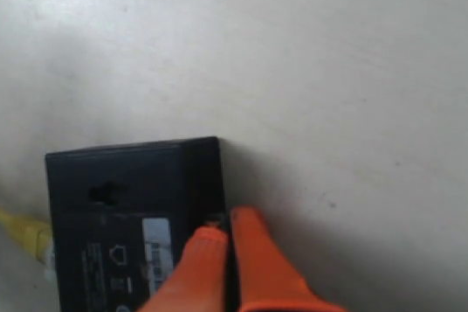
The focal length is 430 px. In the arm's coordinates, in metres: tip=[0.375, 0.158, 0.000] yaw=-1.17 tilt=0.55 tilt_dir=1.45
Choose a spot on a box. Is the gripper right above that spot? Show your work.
Box: pixel (123, 227)
Going straight down, the gripper lands at: (265, 225)
Offset right in the picture ≈ -0.023 m
Offset up in the picture ≈ 0.008 m
Picture right, in the arm's axes = (cos(yaw), sin(yaw)) = (cos(-1.17), sin(-1.17)) = (0.390, -0.921)
Picture up, in the arm's axes = (-sin(yaw), cos(yaw)) = (0.921, 0.390)
Move = offset right · picture right + offset up · picture up = -0.023 · (0.390, -0.921) + 0.008 · (0.921, 0.390) = (-0.002, 0.024) m
New position = tip + move = (0.375, 0.158) + (-0.002, 0.024) = (0.373, 0.182) m
Distance to move = √((-0.002)² + 0.024²) = 0.024 m
Lined up (within 0.02 m)? 0.024 ≥ 0.02, so no
